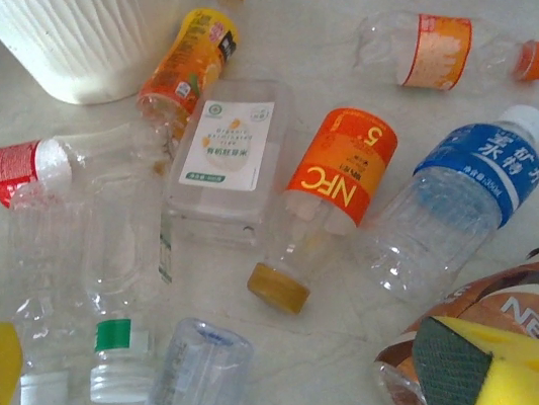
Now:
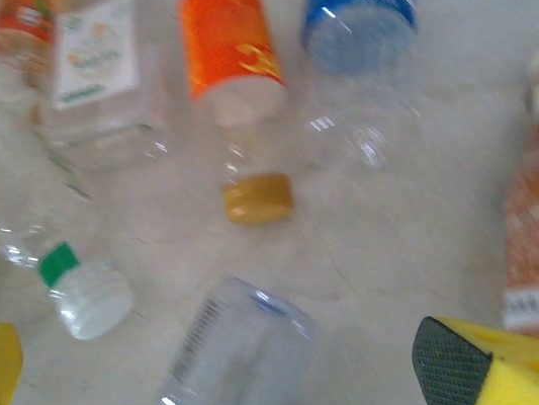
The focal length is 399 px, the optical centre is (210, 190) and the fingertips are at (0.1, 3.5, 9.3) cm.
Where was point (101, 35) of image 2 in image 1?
[236, 130]
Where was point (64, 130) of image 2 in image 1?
[179, 202]
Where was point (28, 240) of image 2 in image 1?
[108, 298]
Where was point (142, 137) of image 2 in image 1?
[241, 231]
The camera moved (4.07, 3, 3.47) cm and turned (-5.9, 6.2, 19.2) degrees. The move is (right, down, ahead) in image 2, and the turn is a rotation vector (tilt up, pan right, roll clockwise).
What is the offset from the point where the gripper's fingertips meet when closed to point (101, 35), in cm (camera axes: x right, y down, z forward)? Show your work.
Same point in image 1: (236, 130)
Lens distortion: small
With the camera's turn undone = (236, 130) rotated by (5.9, -6.2, -19.2) degrees = (165, 90)
Disparity in x = 165 − 101 = 64 px
Pixels from centre = 165 − 210 = -45 px
Depth = (focal length × move right − pixels from centre × move ahead) ÷ disparity = (399 × 4.07 − (-45) × 3.47) ÷ 64 = (1623.93 − (-156.15)) ÷ 64 = 1780.08 ÷ 64 = 27.8 cm
Right of the camera = (x − centre x) × depth ÷ focal length = (101 − 210) × 27.8 ÷ 399 = -7.6 cm
Down from the camera = (y − centre y) × depth ÷ focal length = (35 − 190) × 27.8 ÷ 399 = -10.8 cm
Offset = (right, down, depth) − fingertips = (-7.6, -10.8, 27.8) − (0.1, 3.5, 9.3) = (-7.7, -14.3, 18.5) cm
Would the fingertips close on that exact spot? no
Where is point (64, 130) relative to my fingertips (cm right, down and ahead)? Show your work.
Same point in image 1: (179, 202)
Lens distortion: small
With the camera's turn undone = (179, 202) rotated by (5.9, -6.2, -19.2) degrees = (135, 178)
Disparity in x = 135 − 64 = 71 px
Pixels from centre = 135 − 210 = -75 px
Depth = (focal length × move right − pixels from centre × move ahead) ÷ disparity = (399 × 4.07 − (-75) × 3.47) ÷ 71 = (1623.93 − (-260.25)) ÷ 71 = 1884.18 ÷ 71 = 26.5 cm
Right of the camera = (x − centre x) × depth ÷ focal length = (64 − 210) × 26.5 ÷ 399 = -9.7 cm
Down from the camera = (y − centre y) × depth ÷ focal length = (130 − 190) × 26.5 ÷ 399 = -4.0 cm
Offset = (right, down, depth) − fingertips = (-9.7, -4.0, 26.5) − (0.1, 3.5, 9.3) = (-9.8, -7.5, 17.2) cm
Would the fingertips close on that exact spot? no
